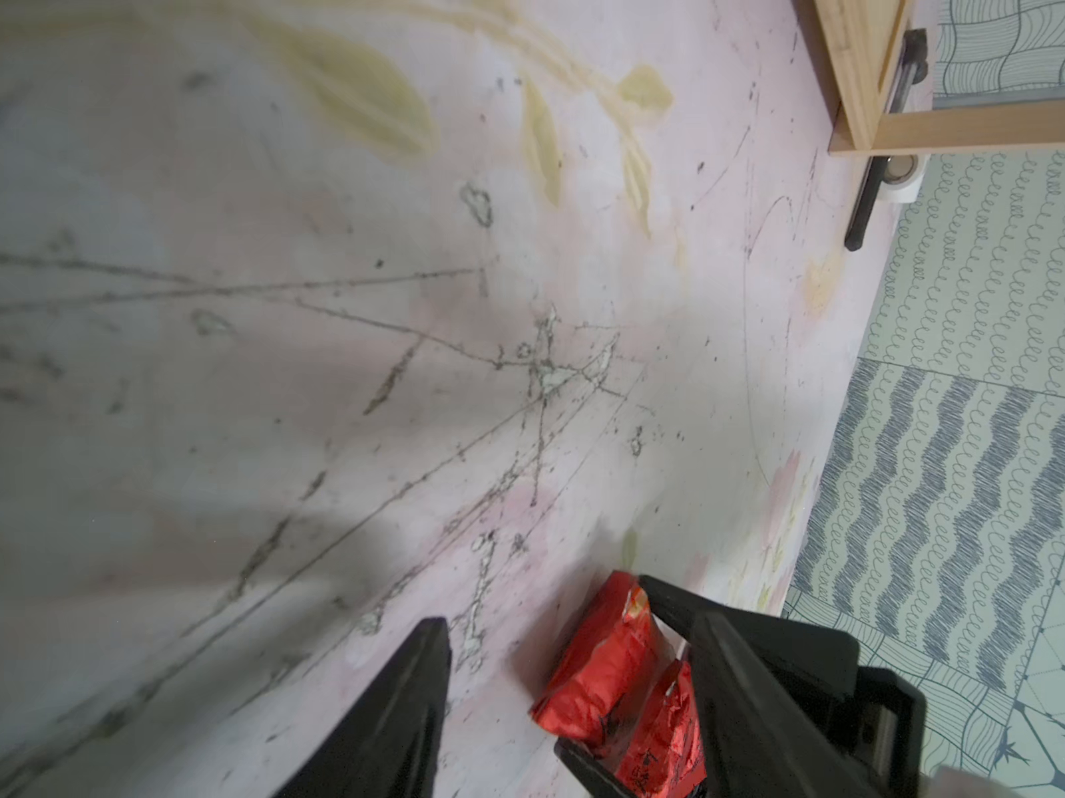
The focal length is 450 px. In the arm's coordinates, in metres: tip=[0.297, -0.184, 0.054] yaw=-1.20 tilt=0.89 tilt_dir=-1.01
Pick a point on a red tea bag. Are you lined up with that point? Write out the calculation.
Red tea bag: at (612, 660)
Where the gripper would land if lowered straight down: (459, 563)
Offset right in the picture ≈ 0.045 m
Offset up in the picture ≈ -0.056 m
Picture right, in the arm's axes = (cos(yaw), sin(yaw)) = (cos(-1.20), sin(-1.20)) = (0.362, -0.932)
Picture up, in the arm's axes = (-sin(yaw), cos(yaw)) = (0.932, 0.362)
Move = offset right × picture right + offset up × picture up = 0.045 × (0.362, -0.932) + (-0.056) × (0.932, 0.362) = (-0.036, -0.062) m
Goal = tip + move = (0.297, -0.184) + (-0.036, -0.062) = (0.261, -0.246) m
Length of the move = √((-0.036)² + (-0.062)²) = 0.072 m
Lined up (within 0.02 m)? 0.072 ≥ 0.02, so no
